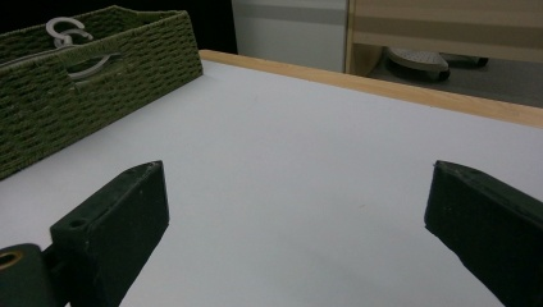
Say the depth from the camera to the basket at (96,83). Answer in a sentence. The depth is 16.3 inches.
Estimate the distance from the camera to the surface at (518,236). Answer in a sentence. The surface at (518,236) sits about 2.5 inches away.
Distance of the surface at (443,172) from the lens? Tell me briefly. Roughly 3.3 inches from the viewpoint.
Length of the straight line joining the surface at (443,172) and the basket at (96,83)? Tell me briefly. Roughly 18.5 inches.
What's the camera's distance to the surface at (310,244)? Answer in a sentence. That's 9.7 inches.
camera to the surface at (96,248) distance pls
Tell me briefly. 2.4 inches.
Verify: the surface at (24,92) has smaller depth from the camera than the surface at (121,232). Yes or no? No.
